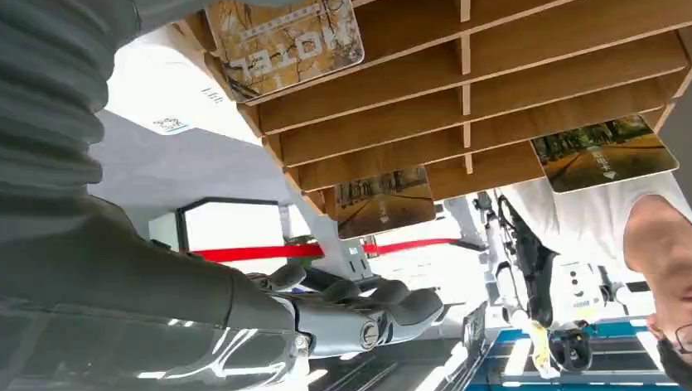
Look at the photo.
The surface at (331, 46) has a depth from the camera of 0.14 meters.
The straight-line distance between the surface at (387, 173) and the surface at (195, 229) is 3.61 meters.
Straight-line distance, the surface at (253, 237) to the surface at (496, 372): 3.47 meters.
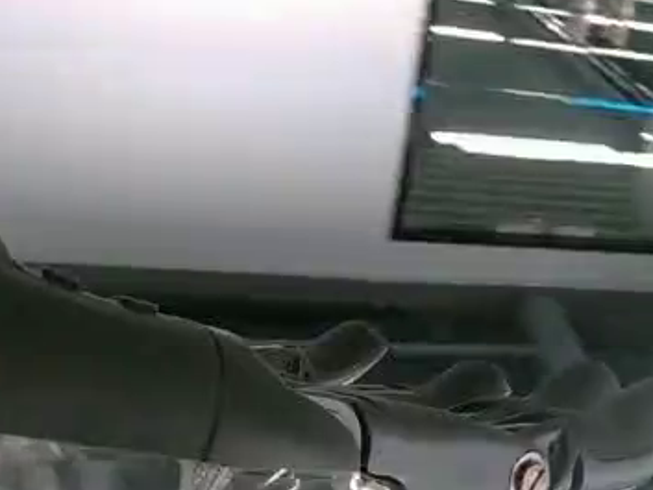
The surface at (160, 45) has a depth from the camera of 2.98 meters.
The straight-line distance between the surface at (448, 272) and the surface at (483, 19) is 1.10 meters.
Straight-line distance, the surface at (160, 45) to the surface at (43, 104): 0.47 meters.
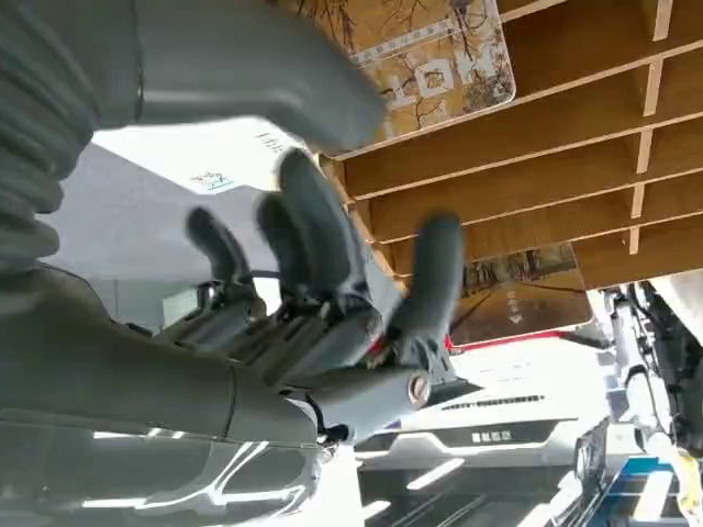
The surface at (452, 421) has a depth from the camera of 7.30 meters.
The straight-line distance between the surface at (683, 438) and the surface at (191, 299) is 3.33 meters.
Straight-line distance, the surface at (443, 55) to the surface at (133, 228): 2.60 meters.
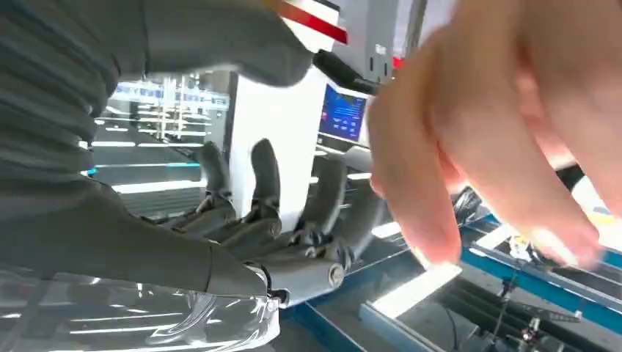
The surface at (582, 329) has a depth from the camera of 2.91 meters.
The straight-line distance between the surface at (582, 329) and the surface at (249, 103) is 3.86 meters.
Straight-line distance, the surface at (375, 43) to the surface at (241, 158): 2.54 meters.
